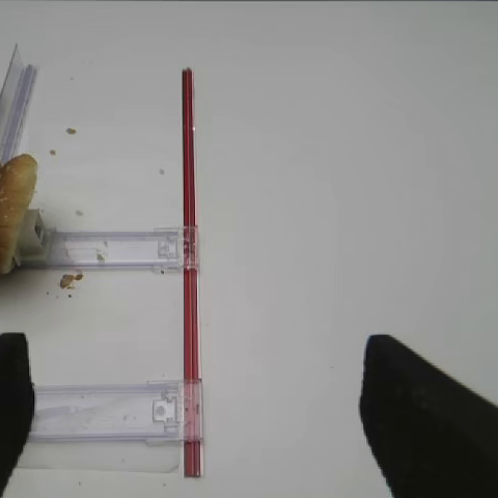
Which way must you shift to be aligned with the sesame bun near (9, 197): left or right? left
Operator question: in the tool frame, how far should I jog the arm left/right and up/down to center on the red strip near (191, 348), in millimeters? 3 left; 133 down
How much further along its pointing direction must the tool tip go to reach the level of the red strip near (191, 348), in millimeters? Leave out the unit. 204
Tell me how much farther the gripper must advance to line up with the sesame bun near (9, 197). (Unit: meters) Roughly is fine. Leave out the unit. 0.22
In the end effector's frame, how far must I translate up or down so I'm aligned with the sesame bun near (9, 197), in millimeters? 26 down
